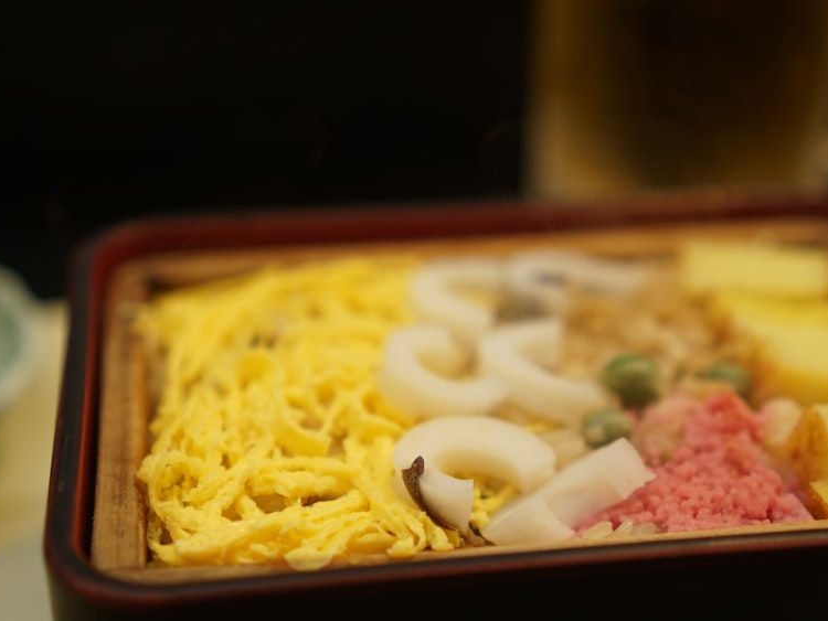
### At what distance from the camera does the white squid piece located at (570, 495) appear, in inches?
11.7 in

### Is pixel (136, 346) nearer than 6 in to the camera or not? Write 1 for yes and 0 for no.
0

### What's the camera depth reading for pixel (380, 299), in inches?
14.0 in

